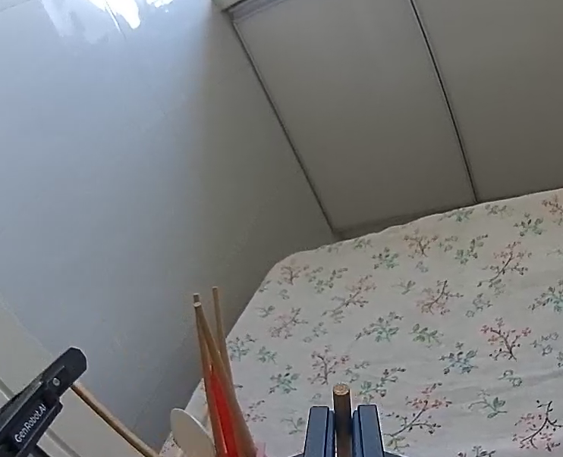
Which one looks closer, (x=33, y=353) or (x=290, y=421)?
(x=33, y=353)

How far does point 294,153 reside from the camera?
1.178 meters

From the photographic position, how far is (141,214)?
71.8 cm

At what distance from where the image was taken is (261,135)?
106.4 centimetres

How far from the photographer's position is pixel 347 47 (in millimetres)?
978

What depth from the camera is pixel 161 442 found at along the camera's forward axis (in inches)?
24.98

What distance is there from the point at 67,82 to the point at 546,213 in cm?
69.9

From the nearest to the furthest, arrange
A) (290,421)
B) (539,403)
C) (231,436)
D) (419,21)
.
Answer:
(231,436) → (539,403) → (290,421) → (419,21)

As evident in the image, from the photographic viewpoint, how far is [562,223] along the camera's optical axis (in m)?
0.504

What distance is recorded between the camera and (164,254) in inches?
29.27

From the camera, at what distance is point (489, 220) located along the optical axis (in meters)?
0.575

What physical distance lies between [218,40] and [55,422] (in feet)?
2.798

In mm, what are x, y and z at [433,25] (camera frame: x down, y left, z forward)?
(-440, -301, 882)

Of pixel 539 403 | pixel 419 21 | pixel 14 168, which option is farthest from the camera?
pixel 419 21

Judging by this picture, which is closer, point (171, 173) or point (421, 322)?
point (421, 322)

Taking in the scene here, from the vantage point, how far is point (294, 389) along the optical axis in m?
0.497

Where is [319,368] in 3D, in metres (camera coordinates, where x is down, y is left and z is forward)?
(0.158, -0.042, 0.508)

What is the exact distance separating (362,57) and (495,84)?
295 mm

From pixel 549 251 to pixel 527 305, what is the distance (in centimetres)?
8.9

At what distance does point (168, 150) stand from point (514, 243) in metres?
0.578

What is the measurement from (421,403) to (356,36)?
2.662 ft

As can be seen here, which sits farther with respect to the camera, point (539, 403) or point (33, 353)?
point (33, 353)

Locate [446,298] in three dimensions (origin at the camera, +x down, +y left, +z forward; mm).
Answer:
(78, -188, 505)
